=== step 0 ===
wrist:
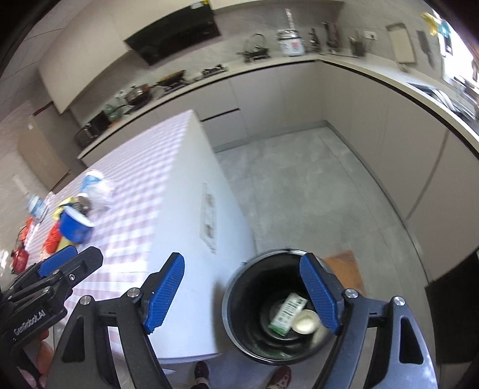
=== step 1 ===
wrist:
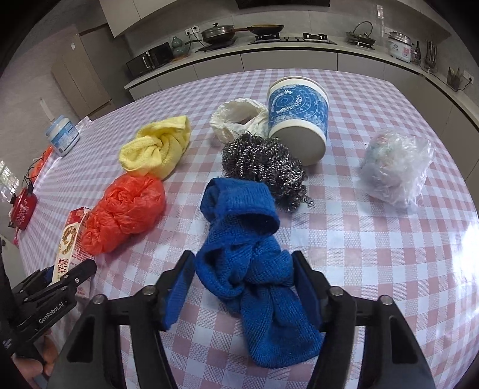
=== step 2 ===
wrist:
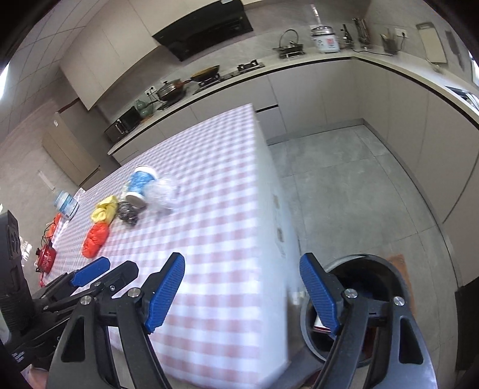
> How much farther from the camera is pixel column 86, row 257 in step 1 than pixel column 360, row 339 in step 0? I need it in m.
0.10 meters
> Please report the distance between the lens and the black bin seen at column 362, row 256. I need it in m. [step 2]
0.31 meters
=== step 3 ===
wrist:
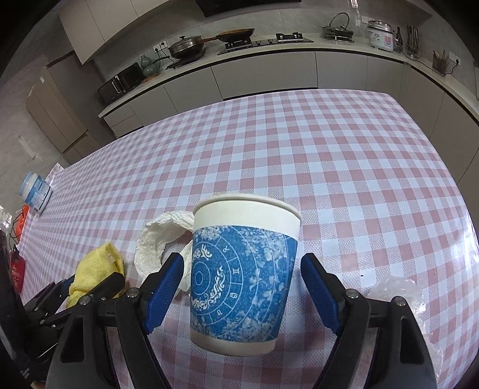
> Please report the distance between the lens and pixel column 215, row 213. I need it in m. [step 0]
0.56 meters
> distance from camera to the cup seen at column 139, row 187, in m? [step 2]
0.37 meters
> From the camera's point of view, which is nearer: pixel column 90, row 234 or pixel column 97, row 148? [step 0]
pixel column 90, row 234
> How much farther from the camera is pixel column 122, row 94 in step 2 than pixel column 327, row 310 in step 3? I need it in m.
1.72 meters
